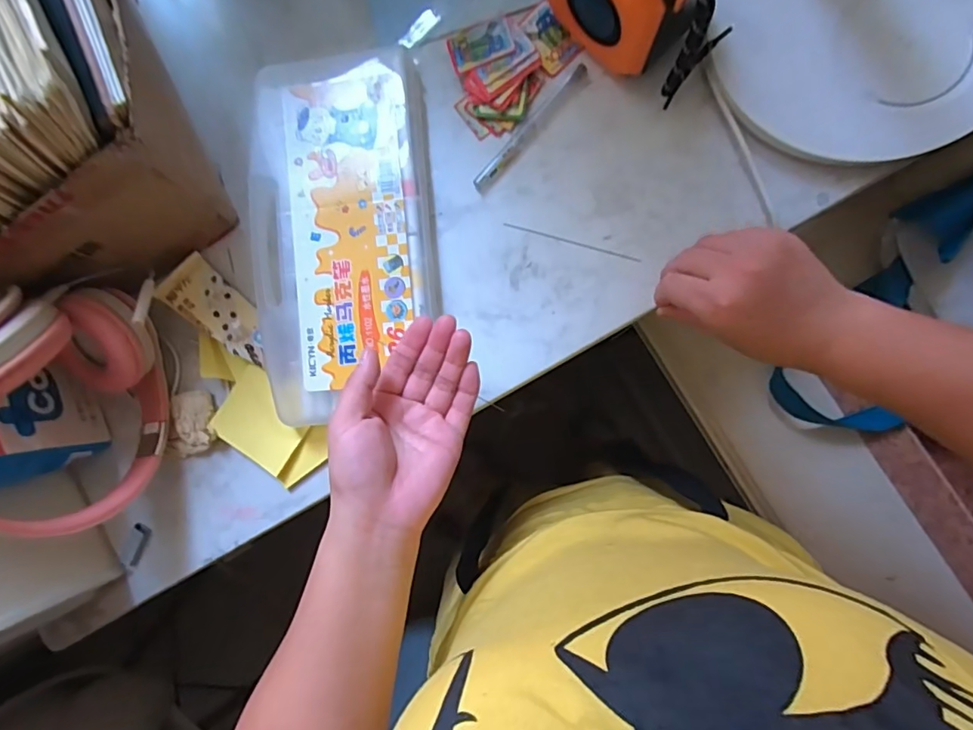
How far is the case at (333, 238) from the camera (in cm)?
41.8
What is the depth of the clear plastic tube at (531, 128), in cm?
41.1
